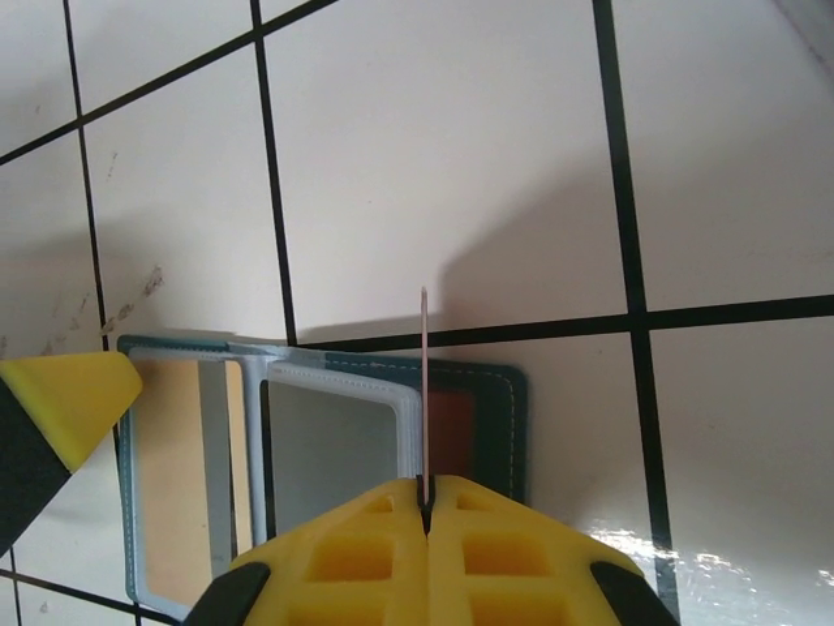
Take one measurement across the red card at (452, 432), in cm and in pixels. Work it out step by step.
Real size ≈ 1.2 cm
Edges: (429, 432), (473, 432)
Size in pixels = 473 − 429 = 44 px
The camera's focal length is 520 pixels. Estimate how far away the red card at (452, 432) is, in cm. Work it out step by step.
Depth = focal length × real size ÷ size in pixels = 520 × 1.2 ÷ 44 = 14.2 cm
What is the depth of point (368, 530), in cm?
7.2
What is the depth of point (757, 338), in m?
0.102
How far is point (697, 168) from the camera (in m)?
0.105
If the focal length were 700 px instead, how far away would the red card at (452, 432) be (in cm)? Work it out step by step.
Depth = focal length × real size ÷ size in pixels = 700 × 1.2 ÷ 44 = 19.1 cm
